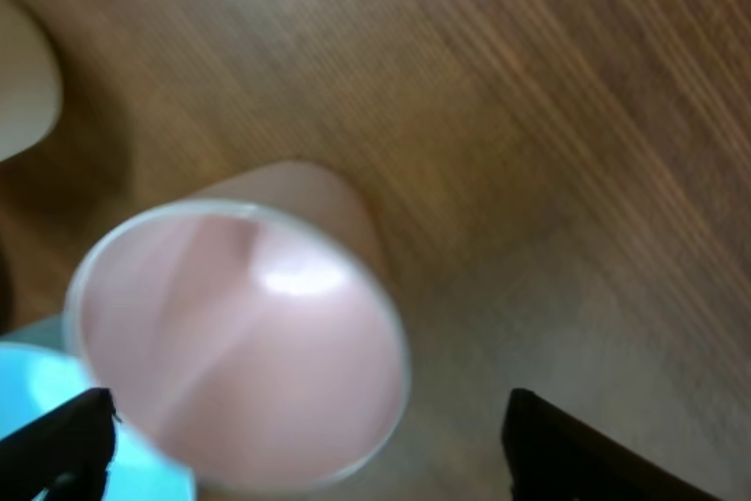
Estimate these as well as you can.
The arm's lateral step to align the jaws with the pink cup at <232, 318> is 28 millimetres left.
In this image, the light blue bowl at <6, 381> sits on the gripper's left.
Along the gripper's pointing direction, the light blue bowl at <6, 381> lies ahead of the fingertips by 98 millimetres.
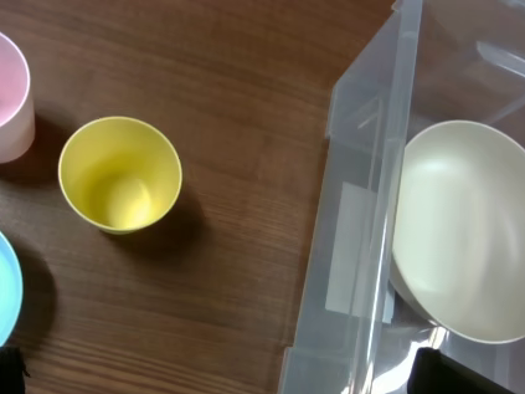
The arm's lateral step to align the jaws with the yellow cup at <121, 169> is 80 millimetres left.
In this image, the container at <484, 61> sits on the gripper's right.
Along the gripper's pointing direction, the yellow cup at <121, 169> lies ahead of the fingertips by 242 millimetres.
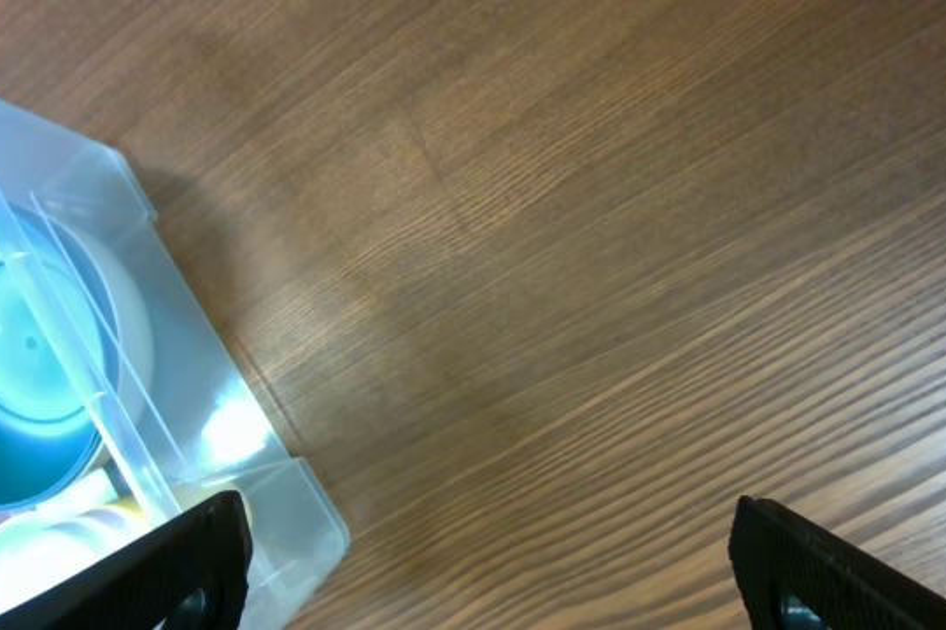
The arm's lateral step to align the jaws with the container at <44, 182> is 264 millimetres left.
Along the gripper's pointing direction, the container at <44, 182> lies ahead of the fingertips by 249 millimetres.
